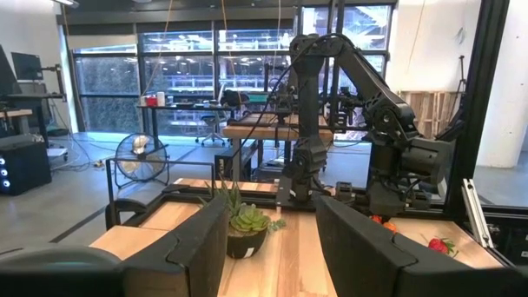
what's the forward distance to the potted green plant near 251,224 from the fingertips along the gripper's pointing direction
I need it in centimeters.
Answer: 34
To aim at the potted green plant near 251,224, where should the TCP go, across and up or down? I need it in centimeters. Use signs: + is right and down.
Answer: (-1, 23)
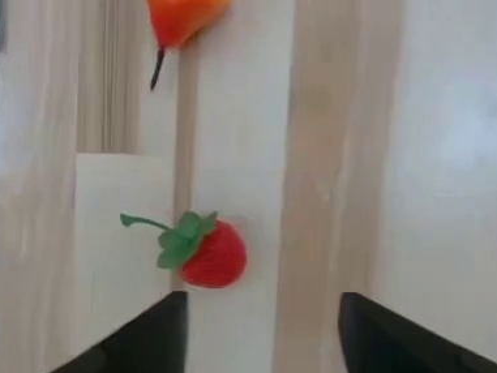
what's the forward distance to the strawberry near 202,245 from the fingertips along the gripper's pointing direction
I need it in centimeters.
Answer: 5
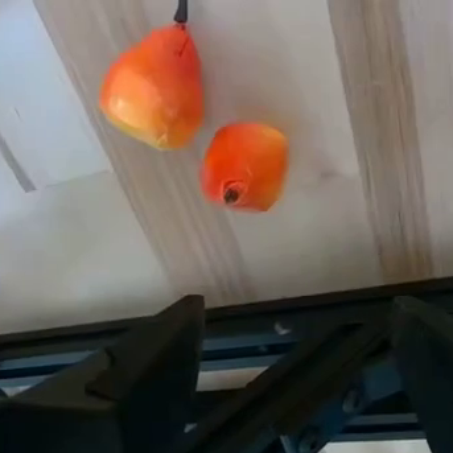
what's the forward distance to the small orange-red stemmed toy fruit near 149,97 from the fingertips along the gripper's pointing direction
I need it in centimeters.
Answer: 3
